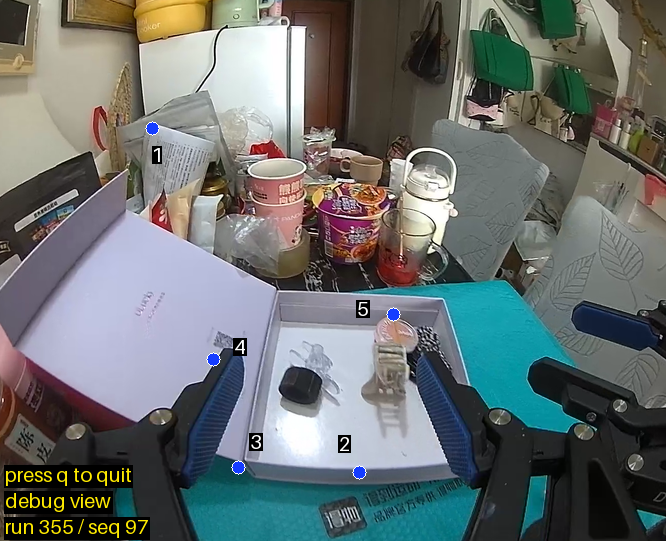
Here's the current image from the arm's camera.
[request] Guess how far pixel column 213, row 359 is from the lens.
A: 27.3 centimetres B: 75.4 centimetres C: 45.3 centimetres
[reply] A
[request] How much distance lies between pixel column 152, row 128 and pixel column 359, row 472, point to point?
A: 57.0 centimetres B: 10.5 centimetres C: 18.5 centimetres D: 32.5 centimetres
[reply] A
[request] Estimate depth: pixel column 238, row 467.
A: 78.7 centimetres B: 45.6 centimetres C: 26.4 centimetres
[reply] C
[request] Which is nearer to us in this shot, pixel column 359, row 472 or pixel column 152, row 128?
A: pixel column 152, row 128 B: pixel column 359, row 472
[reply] B
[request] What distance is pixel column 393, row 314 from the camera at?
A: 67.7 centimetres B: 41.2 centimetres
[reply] B
